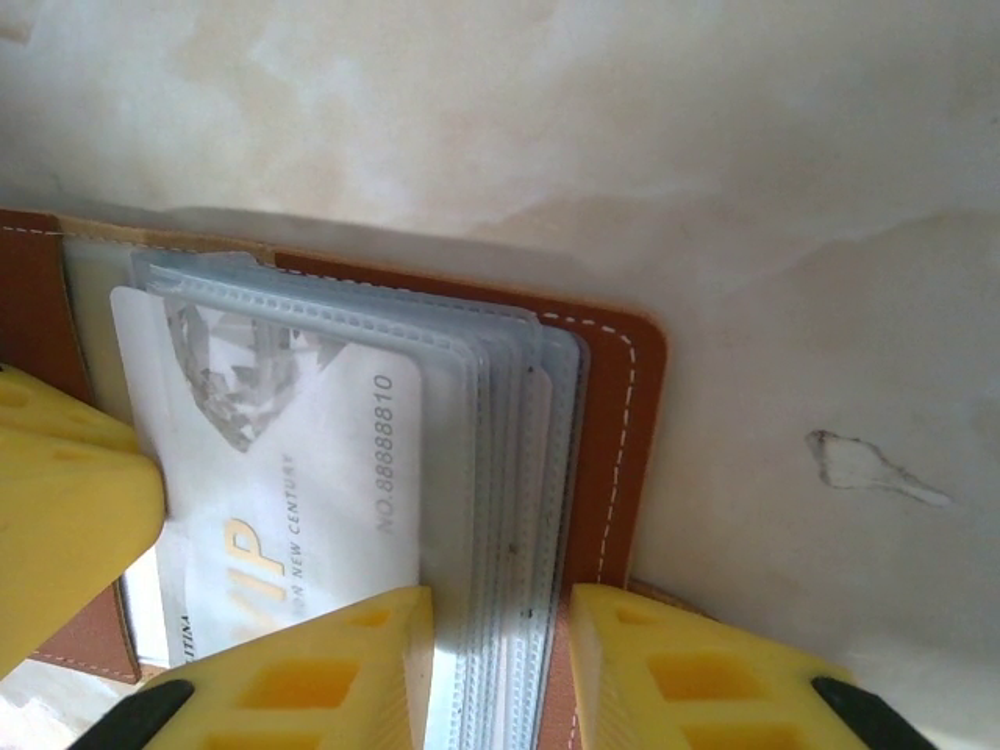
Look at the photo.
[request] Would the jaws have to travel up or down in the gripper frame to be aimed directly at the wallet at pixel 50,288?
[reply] Shift up.
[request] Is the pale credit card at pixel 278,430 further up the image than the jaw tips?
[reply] Yes.
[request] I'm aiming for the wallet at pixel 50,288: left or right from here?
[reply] That's left.
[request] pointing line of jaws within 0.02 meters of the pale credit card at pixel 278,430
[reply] no
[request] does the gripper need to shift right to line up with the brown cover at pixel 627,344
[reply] yes
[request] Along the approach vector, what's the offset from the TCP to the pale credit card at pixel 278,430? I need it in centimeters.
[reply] Roughly 0.8 centimeters.
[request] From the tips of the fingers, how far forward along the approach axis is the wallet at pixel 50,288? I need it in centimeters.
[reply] Something like 3.2 centimeters.
